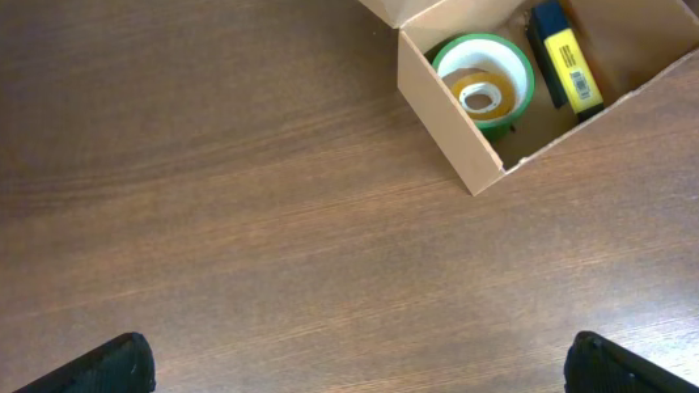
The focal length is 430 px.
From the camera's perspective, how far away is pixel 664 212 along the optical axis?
379 mm

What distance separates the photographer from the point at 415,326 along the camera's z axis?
15.06 inches

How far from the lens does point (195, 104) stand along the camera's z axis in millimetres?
448

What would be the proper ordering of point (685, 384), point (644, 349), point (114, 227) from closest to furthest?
point (685, 384) → point (644, 349) → point (114, 227)

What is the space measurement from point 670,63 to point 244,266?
415 millimetres

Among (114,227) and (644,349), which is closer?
(644,349)

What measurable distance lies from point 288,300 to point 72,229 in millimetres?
233

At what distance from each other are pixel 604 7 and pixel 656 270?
9.68 inches

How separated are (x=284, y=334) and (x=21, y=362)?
10.09 inches

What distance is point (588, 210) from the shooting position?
0.387 metres

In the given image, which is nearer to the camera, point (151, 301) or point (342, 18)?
point (151, 301)

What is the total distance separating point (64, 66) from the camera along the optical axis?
0.473 m

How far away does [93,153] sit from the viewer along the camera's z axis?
1.470ft

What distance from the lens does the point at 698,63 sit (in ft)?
1.323

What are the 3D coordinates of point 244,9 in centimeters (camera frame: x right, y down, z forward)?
(-11.4, -20.2, 46.5)

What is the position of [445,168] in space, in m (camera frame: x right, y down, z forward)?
(0.093, -0.027, 0.408)

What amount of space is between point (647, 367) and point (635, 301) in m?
0.364

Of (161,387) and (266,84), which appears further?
(266,84)

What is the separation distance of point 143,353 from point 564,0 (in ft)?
1.580

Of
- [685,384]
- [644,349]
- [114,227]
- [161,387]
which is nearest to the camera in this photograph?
[685,384]

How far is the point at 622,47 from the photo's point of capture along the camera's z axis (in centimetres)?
38.8

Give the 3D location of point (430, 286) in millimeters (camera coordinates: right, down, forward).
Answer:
(74, 83, 388)

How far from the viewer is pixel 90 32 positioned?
0.479 metres
